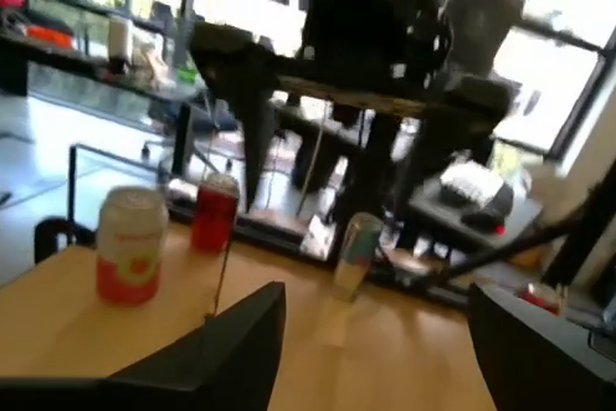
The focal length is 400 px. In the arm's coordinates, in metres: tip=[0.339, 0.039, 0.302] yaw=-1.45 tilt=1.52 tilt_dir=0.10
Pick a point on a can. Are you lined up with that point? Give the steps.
Can: at (133, 212)
Going straight down, the gripper lands: below the image
Gap right in the image ~ -0.187 m
Gap up in the image ~ 0.298 m
Image right, in the arm's axes = (cos(yaw), sin(yaw)) = (cos(-1.45), sin(-1.45)) = (0.121, -0.993)
Image up, in the arm's axes = (-sin(yaw), cos(yaw)) = (0.993, 0.121)
Move = gap right * image right + gap up * image up = -0.187 * (0.121, -0.993) + 0.298 * (0.993, 0.121) = (0.273, 0.222) m
Goal = tip + move = (0.339, 0.039) + (0.273, 0.222) = (0.612, 0.261) m
Distance to move = sqrt(0.273**2 + 0.222**2) = 0.352 m
Lined up (within 0.02 m)? 0.352 >= 0.02, so no
